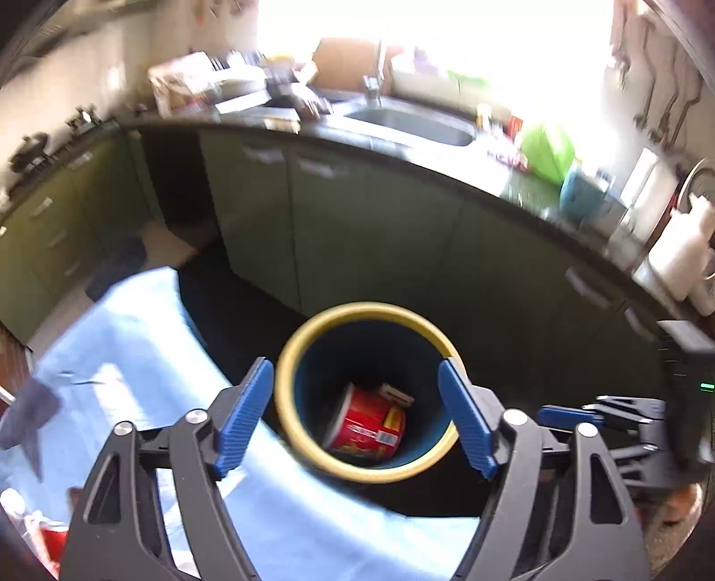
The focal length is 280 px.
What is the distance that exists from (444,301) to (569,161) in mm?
452

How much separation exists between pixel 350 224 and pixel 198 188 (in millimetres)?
679

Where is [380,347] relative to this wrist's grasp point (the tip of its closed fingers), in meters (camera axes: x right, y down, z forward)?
(0.042, 0.050, 0.291)

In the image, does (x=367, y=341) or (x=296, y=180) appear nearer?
(x=367, y=341)

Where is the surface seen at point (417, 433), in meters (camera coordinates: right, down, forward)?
(0.101, 0.223, 0.385)

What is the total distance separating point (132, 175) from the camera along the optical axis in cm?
110.3

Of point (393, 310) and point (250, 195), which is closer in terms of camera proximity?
point (393, 310)

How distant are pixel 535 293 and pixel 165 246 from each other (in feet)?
5.73

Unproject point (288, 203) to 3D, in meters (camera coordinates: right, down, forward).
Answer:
(-0.173, -0.237, 0.687)

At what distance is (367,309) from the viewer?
0.38 meters

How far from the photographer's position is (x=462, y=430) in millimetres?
83

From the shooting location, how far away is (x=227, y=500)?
0.550 ft

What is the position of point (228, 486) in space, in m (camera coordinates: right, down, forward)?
(-0.110, 0.169, 0.177)

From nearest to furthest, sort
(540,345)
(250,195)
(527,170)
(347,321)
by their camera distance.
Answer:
(347,321), (527,170), (540,345), (250,195)

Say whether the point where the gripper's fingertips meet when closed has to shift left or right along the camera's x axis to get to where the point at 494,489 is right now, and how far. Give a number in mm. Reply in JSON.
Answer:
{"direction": "right", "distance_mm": 35}

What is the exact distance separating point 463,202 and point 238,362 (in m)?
0.92

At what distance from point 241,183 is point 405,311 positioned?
645 mm

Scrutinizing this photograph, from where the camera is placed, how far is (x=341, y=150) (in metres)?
0.50

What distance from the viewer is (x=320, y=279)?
851 mm

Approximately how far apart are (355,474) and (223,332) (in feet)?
3.15

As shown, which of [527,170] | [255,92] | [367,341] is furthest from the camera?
[255,92]

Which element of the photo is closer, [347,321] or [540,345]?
[347,321]

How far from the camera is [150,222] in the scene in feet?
4.59

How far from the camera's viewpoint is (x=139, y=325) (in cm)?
25.5

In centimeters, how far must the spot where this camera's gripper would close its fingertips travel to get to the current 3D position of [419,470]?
20.1

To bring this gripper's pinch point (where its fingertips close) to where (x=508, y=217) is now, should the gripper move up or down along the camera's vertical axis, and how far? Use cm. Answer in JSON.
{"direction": "up", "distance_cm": 16.8}

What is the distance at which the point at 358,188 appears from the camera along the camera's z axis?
1.801ft
